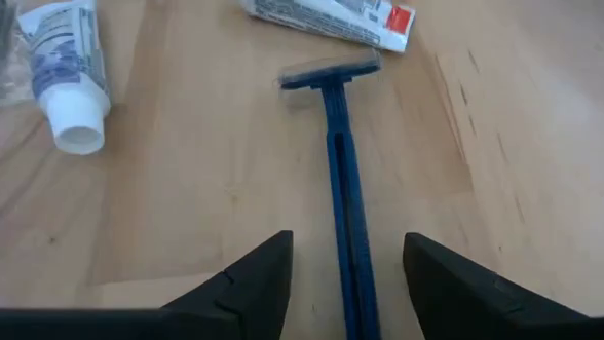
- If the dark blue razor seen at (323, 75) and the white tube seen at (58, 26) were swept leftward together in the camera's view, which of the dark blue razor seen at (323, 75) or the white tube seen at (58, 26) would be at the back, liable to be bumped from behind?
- The dark blue razor
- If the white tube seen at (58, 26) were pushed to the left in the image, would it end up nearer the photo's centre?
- No
